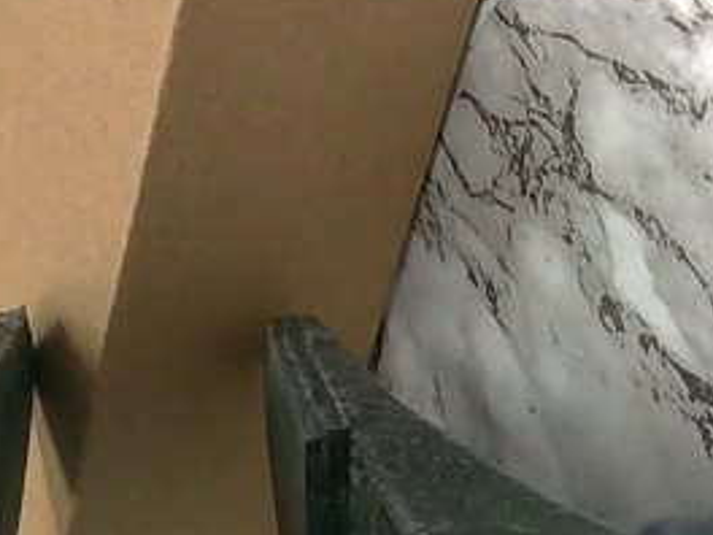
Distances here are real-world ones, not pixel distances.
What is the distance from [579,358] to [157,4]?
2.78 inches

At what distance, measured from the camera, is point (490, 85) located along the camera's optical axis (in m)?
0.154

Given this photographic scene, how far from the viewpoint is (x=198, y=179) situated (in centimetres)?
13.2

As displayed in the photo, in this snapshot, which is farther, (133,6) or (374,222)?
(374,222)

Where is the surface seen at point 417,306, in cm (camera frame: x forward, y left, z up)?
(16.6, -0.9, -0.6)

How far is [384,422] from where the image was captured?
103mm

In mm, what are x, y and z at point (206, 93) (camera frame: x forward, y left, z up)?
(127, 18, 21)

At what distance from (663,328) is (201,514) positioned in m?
0.070

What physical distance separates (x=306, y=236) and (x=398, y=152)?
1.9 centimetres

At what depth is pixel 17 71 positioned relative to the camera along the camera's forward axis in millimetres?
150

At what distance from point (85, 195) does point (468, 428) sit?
6.5cm

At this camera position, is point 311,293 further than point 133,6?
Yes

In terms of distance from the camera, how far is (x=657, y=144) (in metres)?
0.135

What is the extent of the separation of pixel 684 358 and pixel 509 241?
0.029 meters

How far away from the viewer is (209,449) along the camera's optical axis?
0.503 feet

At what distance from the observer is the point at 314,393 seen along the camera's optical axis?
11.2 cm

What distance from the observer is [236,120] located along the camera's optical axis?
0.132 m

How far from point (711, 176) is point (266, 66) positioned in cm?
5.4

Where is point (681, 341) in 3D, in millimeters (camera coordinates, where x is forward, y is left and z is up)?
(134, -38, -9)

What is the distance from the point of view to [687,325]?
0.133 meters
